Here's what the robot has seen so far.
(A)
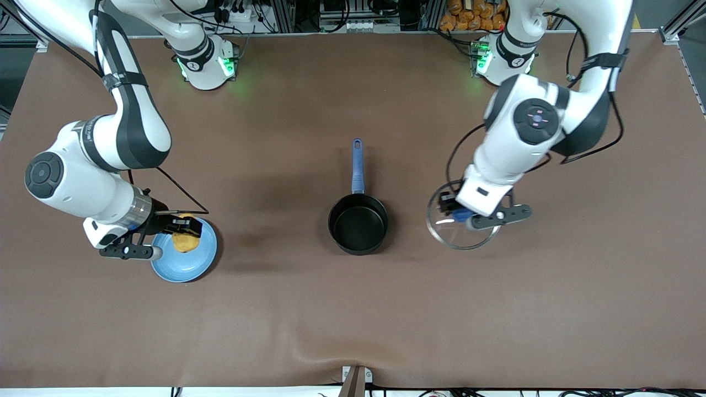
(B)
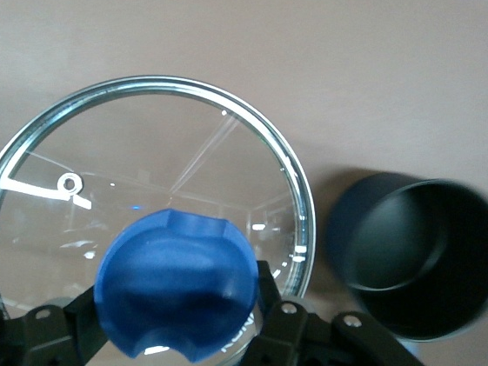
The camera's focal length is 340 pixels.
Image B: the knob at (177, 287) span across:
6.0 centimeters
